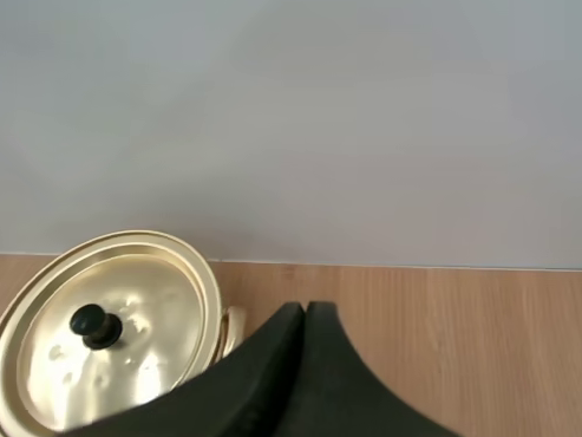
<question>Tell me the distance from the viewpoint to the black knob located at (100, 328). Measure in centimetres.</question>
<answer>31.2 centimetres</answer>
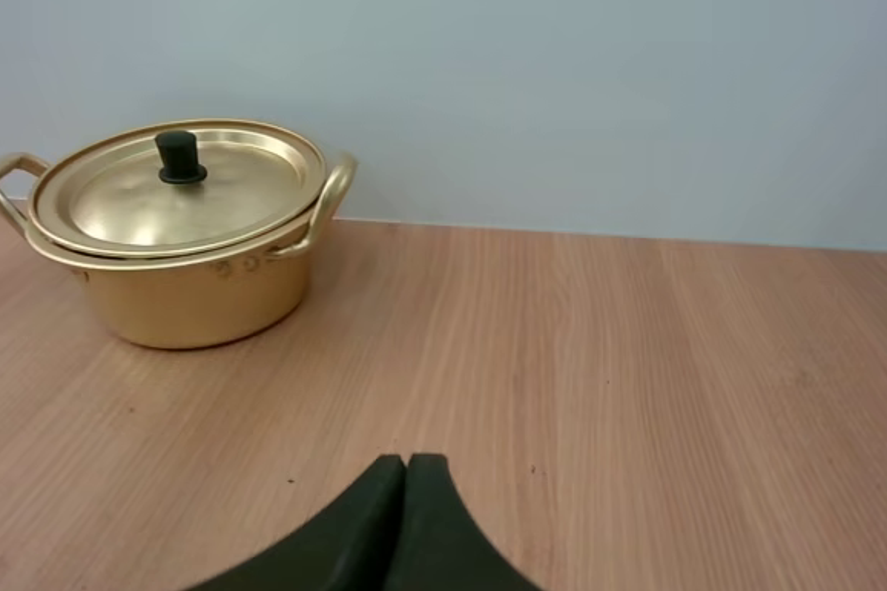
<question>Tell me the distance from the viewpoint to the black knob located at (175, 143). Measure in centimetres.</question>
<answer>34.3 centimetres</answer>
